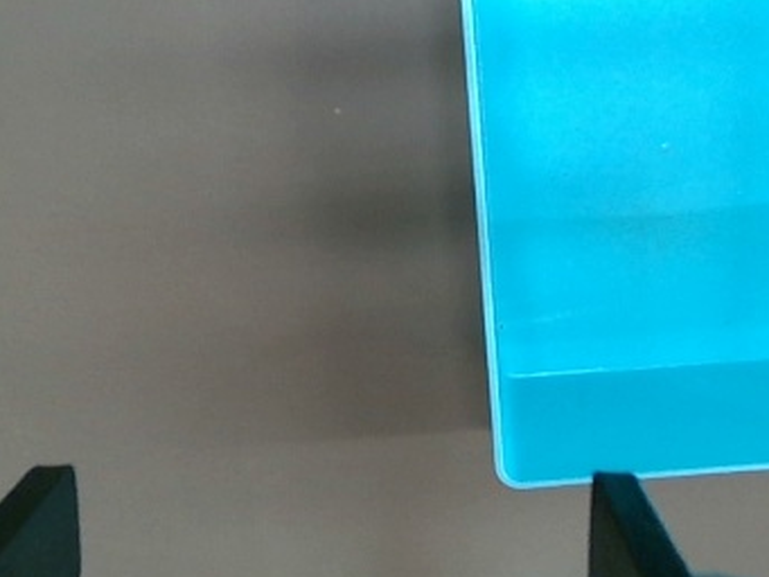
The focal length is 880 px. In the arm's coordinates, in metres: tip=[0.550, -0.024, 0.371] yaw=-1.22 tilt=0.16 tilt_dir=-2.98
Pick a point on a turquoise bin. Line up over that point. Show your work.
Turquoise bin: pixel (722, 59)
Spot straight below the gripper: (394, 105)
Error right in the picture ~ 0.193 m
Error up in the picture ~ 0.026 m
Picture right, in the arm's axes = (cos(yaw), sin(yaw)) = (cos(-1.22), sin(-1.22)) = (0.344, -0.939)
Picture up, in the arm's axes = (-sin(yaw), cos(yaw)) = (0.939, 0.344)
Move = error right * picture right + error up * picture up = 0.193 * (0.344, -0.939) + 0.026 * (0.939, 0.344) = (0.091, -0.172) m
New position = tip + move = (0.550, -0.024) + (0.091, -0.172) = (0.641, -0.196) m
Distance to move = sqrt(0.091**2 + (-0.172)**2) = 0.195 m
Lined up to begin with (within 0.02 m)? 0.195 >= 0.02, so no
